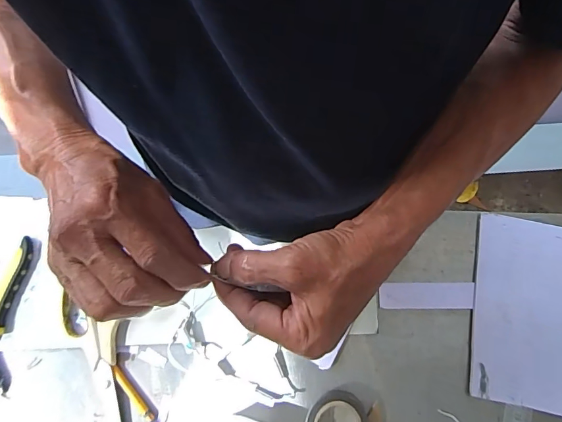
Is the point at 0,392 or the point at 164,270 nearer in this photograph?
the point at 164,270

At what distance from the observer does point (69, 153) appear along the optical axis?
0.290 meters

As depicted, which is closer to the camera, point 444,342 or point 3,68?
point 3,68

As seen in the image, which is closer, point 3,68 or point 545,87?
point 545,87

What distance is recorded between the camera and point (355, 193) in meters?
0.307

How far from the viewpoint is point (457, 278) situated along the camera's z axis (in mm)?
453

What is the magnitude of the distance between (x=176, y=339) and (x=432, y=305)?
28.0 centimetres

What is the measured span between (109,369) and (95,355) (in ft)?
0.068

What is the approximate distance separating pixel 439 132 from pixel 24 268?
1.530 feet

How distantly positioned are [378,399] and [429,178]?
0.869 feet

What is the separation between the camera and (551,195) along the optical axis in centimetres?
120.8

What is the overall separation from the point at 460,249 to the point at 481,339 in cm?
9.9

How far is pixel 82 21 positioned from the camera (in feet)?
0.776

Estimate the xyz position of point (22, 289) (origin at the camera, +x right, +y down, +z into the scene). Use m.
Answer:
(-0.279, 0.082, 0.489)

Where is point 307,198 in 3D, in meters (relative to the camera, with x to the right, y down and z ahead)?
(0.023, -0.011, 0.318)

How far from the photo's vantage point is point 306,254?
254mm

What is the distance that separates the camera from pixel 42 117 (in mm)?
303

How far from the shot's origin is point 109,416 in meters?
0.452

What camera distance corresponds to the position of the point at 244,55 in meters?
0.211

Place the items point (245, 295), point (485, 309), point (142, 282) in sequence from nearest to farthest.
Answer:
point (142, 282)
point (245, 295)
point (485, 309)

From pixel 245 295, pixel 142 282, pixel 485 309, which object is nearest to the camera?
pixel 142 282

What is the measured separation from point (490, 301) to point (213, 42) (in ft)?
1.333

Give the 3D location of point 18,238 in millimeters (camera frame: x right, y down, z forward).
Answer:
(-297, 28, 507)
